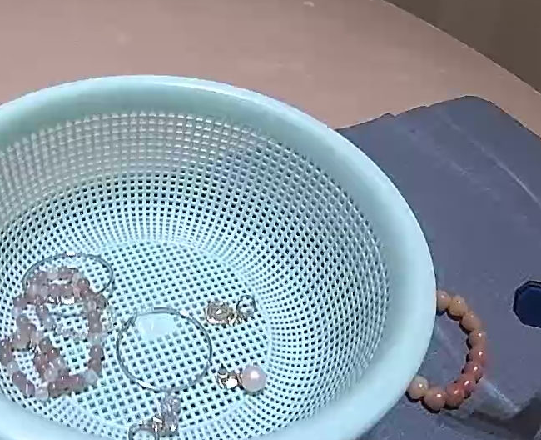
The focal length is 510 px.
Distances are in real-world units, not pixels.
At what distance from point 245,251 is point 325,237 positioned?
0.05 m

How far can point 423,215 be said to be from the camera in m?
0.35

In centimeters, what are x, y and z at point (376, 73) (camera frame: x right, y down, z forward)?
(11.3, -15.3, 51.1)

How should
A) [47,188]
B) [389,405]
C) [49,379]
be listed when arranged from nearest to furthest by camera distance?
[389,405]
[49,379]
[47,188]

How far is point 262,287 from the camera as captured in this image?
0.26 m

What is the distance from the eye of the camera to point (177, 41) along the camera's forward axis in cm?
46.9

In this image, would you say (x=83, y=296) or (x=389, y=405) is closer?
(x=389, y=405)

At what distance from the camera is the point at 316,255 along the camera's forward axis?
10.10 inches

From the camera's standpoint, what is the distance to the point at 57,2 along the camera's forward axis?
1.709 feet

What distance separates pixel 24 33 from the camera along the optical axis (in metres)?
0.45

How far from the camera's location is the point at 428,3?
1222 millimetres

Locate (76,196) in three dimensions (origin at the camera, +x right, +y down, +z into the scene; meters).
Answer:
(-0.101, -0.015, 0.258)

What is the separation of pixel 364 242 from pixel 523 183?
279 mm

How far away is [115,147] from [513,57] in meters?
1.14

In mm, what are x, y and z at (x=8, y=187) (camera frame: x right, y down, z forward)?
(-120, -19, 219)

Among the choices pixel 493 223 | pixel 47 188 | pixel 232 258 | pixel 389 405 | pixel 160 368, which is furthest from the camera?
pixel 493 223

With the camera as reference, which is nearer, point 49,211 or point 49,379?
point 49,379

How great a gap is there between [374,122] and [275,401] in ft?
0.90

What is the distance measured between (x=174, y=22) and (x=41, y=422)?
1.555ft

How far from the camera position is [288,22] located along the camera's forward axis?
0.57 meters

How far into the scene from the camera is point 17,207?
22.8 cm

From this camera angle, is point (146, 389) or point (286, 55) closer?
point (146, 389)

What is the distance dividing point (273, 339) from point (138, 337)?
0.07 metres
